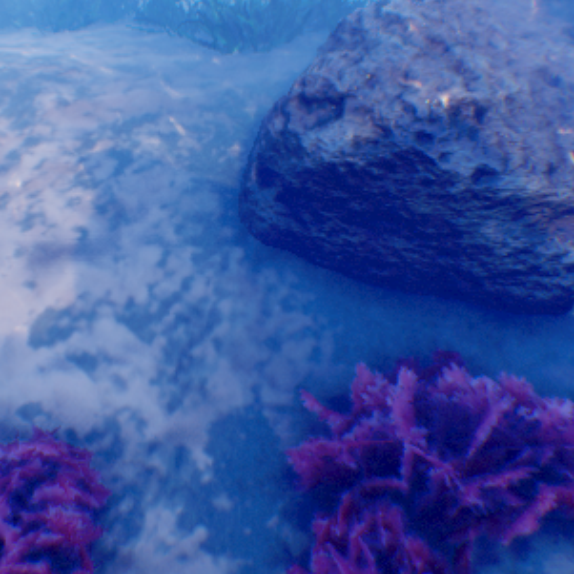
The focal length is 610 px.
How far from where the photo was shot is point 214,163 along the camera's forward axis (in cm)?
701

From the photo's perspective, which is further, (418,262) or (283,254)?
(283,254)

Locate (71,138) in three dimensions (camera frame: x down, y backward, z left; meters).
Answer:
(-1.80, -6.88, 2.61)

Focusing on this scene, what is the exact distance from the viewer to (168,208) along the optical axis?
6439 millimetres

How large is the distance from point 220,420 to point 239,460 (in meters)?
0.36

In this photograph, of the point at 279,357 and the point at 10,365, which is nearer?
the point at 10,365

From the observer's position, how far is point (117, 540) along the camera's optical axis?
14.7 ft

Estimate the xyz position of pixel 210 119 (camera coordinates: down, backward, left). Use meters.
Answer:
(-2.16, -7.55, 0.99)

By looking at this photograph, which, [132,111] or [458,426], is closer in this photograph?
[458,426]

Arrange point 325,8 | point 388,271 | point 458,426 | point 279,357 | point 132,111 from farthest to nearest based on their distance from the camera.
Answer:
point 325,8 > point 132,111 > point 388,271 > point 279,357 > point 458,426

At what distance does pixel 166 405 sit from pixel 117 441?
0.51 m

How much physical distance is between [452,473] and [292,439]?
3.97 feet

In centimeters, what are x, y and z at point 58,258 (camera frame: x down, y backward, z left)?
(-28, -577, 229)

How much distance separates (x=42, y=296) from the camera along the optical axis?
18.1ft

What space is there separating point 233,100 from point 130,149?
5.84ft

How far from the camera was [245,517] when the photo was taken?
472cm

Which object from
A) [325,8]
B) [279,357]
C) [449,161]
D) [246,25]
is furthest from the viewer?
[325,8]

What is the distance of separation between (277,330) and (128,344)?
1369mm

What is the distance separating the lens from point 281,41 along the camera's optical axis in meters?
9.33

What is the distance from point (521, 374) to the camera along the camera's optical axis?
5.43 meters

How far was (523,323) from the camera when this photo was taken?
5.85 metres

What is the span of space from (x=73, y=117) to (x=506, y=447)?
5750 mm

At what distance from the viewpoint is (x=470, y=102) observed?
540 cm
